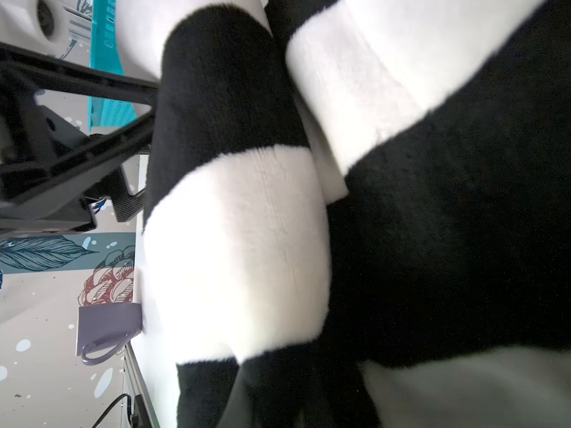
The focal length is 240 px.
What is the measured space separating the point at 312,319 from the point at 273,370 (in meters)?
0.018

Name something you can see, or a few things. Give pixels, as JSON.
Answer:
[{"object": "striped fabric", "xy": [237, 251]}]

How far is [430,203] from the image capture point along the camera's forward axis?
0.073m

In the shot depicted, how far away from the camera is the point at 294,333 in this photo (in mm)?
75

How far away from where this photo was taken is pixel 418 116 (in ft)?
0.235

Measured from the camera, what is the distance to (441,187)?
0.071 m

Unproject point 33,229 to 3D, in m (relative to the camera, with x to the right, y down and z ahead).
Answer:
(-0.134, 0.007, 0.121)

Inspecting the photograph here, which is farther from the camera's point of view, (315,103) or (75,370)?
(75,370)

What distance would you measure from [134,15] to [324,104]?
0.099 meters

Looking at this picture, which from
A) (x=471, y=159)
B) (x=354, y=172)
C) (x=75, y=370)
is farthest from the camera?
(x=75, y=370)

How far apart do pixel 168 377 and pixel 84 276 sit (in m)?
0.423

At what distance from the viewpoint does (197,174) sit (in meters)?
0.082

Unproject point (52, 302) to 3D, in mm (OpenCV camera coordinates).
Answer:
(-554, 197, 546)

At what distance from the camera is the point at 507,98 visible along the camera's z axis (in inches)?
2.34

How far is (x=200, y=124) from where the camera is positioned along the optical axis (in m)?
0.085

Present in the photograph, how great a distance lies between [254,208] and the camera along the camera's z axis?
7.8 centimetres

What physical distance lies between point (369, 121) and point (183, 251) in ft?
0.252

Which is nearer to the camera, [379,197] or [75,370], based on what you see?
[379,197]
